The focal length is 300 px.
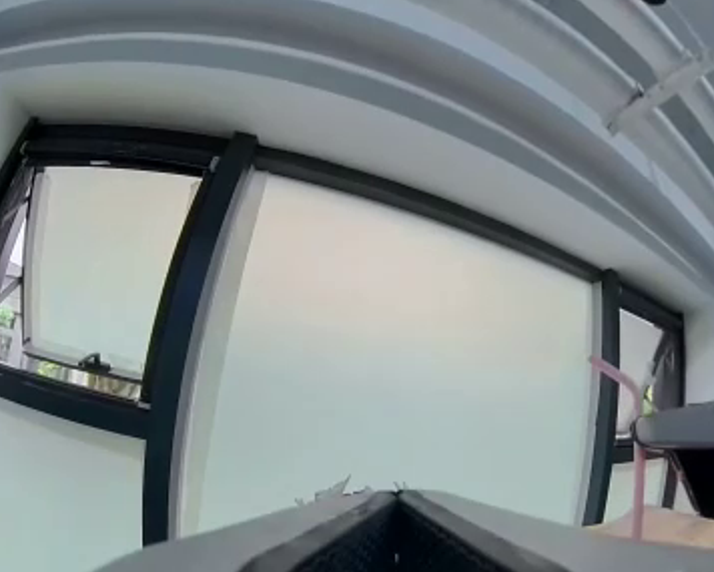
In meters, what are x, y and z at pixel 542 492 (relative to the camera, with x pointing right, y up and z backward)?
(0.749, -0.824, -0.903)

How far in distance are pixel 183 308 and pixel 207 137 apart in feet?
1.924

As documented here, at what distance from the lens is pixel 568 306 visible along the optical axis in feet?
3.882

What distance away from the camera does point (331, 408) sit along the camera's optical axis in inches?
34.09

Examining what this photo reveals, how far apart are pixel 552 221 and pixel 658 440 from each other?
1.111 m

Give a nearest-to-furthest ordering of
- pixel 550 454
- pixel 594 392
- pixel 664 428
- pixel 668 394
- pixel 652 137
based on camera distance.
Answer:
pixel 664 428 < pixel 652 137 < pixel 550 454 < pixel 594 392 < pixel 668 394

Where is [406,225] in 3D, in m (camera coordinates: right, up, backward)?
(0.175, 0.222, -1.103)

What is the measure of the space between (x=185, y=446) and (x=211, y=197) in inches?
28.36

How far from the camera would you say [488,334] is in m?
1.047

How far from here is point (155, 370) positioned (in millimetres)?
713

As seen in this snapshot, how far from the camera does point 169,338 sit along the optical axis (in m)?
0.740

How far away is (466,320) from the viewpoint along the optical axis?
104.3 cm

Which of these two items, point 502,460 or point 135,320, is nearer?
point 135,320

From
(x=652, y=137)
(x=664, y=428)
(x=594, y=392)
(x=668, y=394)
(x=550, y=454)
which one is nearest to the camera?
(x=664, y=428)

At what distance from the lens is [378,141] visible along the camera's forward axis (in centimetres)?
91.0

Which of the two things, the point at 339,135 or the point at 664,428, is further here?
the point at 339,135

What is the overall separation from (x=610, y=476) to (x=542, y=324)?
79.9 centimetres

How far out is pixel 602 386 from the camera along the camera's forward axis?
3.471 ft

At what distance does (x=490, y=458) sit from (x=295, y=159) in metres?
1.255

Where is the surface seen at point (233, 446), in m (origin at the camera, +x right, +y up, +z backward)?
(-0.372, -0.449, -0.781)

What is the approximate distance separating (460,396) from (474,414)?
0.089m

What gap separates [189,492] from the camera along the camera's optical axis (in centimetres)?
71.1

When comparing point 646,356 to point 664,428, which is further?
point 646,356
